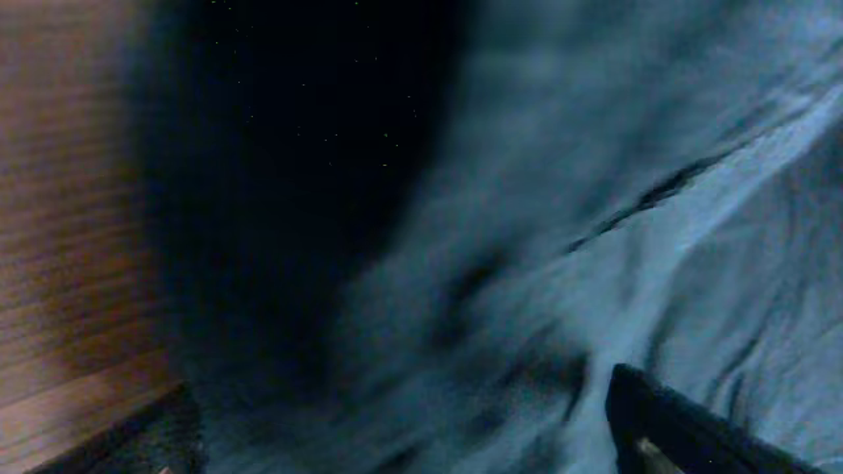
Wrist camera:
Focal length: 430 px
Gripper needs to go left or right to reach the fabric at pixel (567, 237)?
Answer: right
